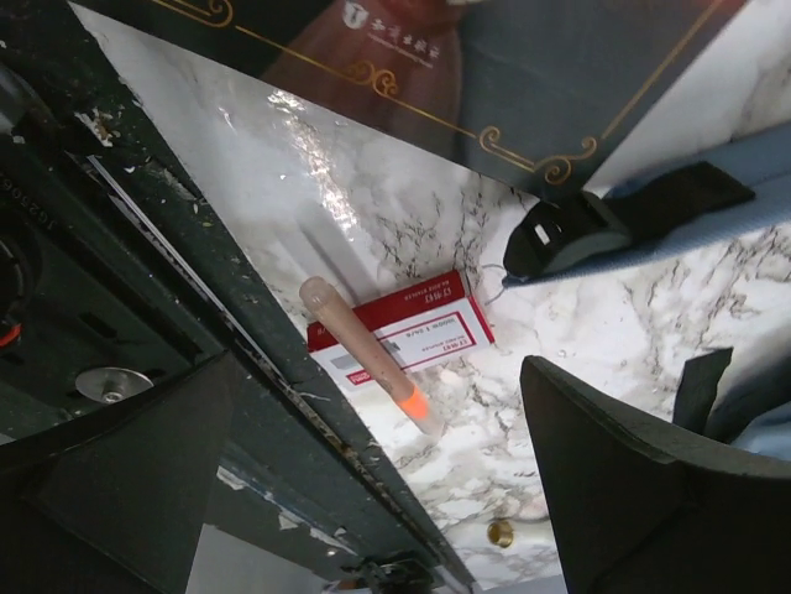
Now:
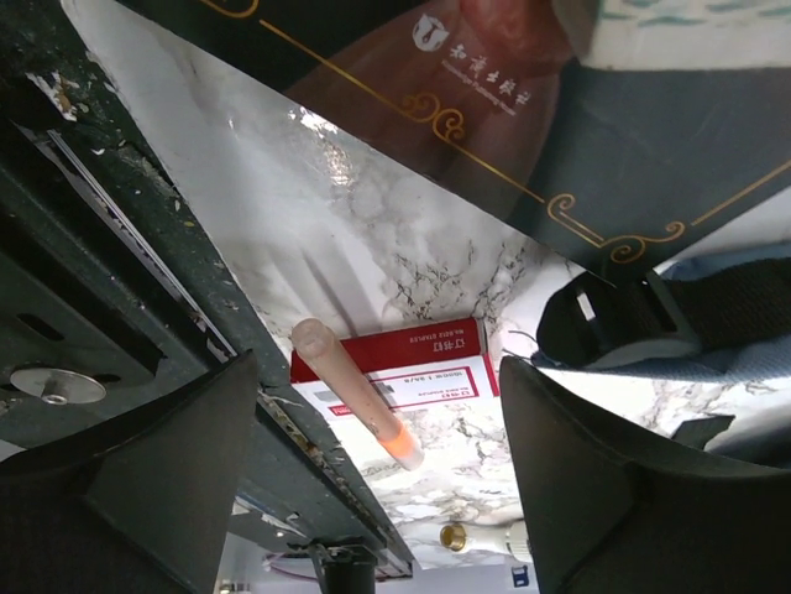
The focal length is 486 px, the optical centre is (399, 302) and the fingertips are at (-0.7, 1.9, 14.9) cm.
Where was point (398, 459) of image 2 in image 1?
[418, 423]
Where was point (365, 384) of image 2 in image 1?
[371, 339]
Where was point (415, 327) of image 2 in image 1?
[408, 287]
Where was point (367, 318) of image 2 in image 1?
[365, 283]
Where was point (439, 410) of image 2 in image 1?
[449, 376]
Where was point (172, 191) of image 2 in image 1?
[190, 195]
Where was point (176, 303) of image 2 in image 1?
[204, 302]
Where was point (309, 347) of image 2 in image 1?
[315, 298]
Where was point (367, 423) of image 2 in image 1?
[379, 379]
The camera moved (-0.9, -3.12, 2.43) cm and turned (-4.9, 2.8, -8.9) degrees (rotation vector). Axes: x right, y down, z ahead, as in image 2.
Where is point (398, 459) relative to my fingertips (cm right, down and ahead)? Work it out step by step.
Match in image 1: (418, 423)
Lens distortion: small
With the camera's turn undone = (418, 423) rotated by (4.9, -2.8, 8.9) degrees = (379, 379)
Shift in y = 379 - 459 = -80 px
Pixels from centre = 379 - 302 = 77 px
Depth = (focal length × move down - pixels from centre × move ahead) / shift = (486 × (-3.12) - 77 × 2.43) / (-80) = (-1516.32 - 187.11) / (-80) = -1703.43 / (-80) = 21.3 cm
Right of the camera = (x - centre x) × depth / focal length = (398 - 399) × 21.3 / 486 = 0.0 cm
Down from the camera = (y - centre y) × depth / focal length = (459 - 302) × 21.3 / 486 = 6.9 cm
From the fingertips = (right, down, depth) - fingertips = (0.0, 6.9, 21.3) - (-0.7, 1.9, 14.9) = (0.7, 5.0, 6.4) cm
Between the fingers? no
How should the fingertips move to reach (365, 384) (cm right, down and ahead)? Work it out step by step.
Match in image 1: (371, 339)
Lens distortion: small
With the camera's turn undone = (371, 339) rotated by (4.9, -2.8, 8.9) degrees = (345, 291)
Shift in y = 291 - 384 = -93 px
Pixels from centre = 291 - 302 = -11 px
Depth = (focal length × move down - pixels from centre × move ahead) / shift = (486 × (-3.12) - (-11) × 2.43) / (-93) = (-1516.32 - (-26.73)) / (-93) = -1489.59 / (-93) = 16.0 cm
Right of the camera = (x - centre x) × depth / focal length = (365 - 399) × 16.0 / 486 = -1.1 cm
Down from the camera = (y - centre y) × depth / focal length = (384 - 302) × 16.0 / 486 = 2.7 cm
From the fingertips = (right, down, depth) - fingertips = (-1.1, 2.7, 16.0) - (-0.7, 1.9, 14.9) = (-0.4, 0.8, 1.1) cm
Between the fingers? maybe
